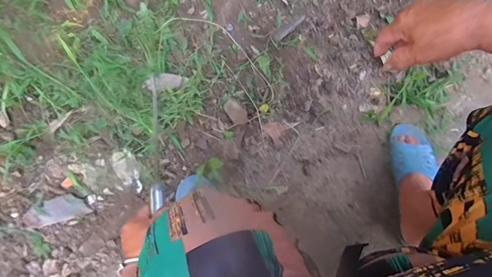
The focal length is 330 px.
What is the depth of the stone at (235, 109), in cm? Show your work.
Endpoints: (228, 99), (244, 124)
True size: about 6.0 cm
Size in pixels = sqrt((244 - 228)^2 + (124 - 99)^2) = 30 px
Depth = focal length * true size / size in pixels = 330 * 6.0 / 30 = 66.0 cm
